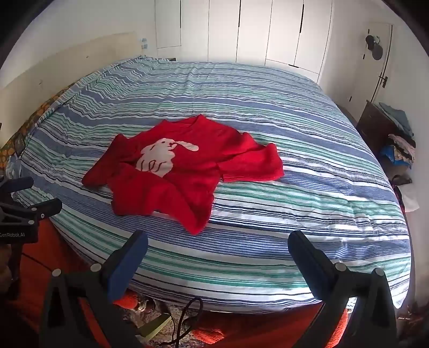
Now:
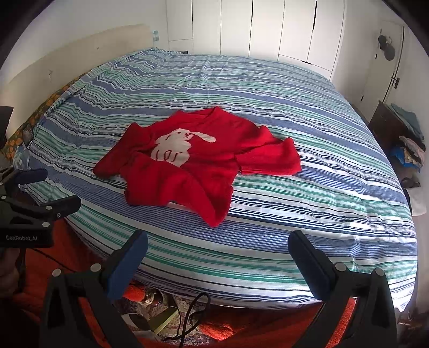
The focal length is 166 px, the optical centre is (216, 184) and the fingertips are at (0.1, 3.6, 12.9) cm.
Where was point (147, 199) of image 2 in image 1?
[132, 209]
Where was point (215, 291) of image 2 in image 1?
[199, 296]
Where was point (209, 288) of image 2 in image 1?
[192, 294]
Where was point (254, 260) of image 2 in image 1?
[236, 265]
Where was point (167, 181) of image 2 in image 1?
[150, 191]
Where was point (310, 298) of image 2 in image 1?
[295, 302]
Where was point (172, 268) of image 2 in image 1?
[157, 275]
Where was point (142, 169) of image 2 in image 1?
[127, 180]
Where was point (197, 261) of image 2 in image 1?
[180, 268]
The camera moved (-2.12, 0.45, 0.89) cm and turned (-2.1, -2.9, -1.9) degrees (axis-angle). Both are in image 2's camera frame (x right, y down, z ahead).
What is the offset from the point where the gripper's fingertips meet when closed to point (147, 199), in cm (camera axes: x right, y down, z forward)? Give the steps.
In image 1: (132, 209)
Lens distortion: too large to triangulate
Depth by eye ~ 32.8 cm
Right of the camera ~ -14.5 cm
Down from the camera ~ 3.3 cm
Offset = (right, down, depth) - fingertips = (-14.5, 3.3, 32.8) - (0.1, 3.6, 12.9) = (-14.6, -0.3, 19.9) cm
Between the fingers? no
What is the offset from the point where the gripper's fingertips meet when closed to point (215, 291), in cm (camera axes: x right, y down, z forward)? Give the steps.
In image 1: (199, 296)
Lens distortion: too large to triangulate
Depth by eye ~ 22.5 cm
Right of the camera ~ 0.0 cm
Down from the camera ~ 17.2 cm
Offset = (right, down, depth) - fingertips = (0.0, 17.2, 22.5) - (0.1, 3.6, 12.9) = (-0.1, 13.6, 9.6) cm
Between the fingers? no
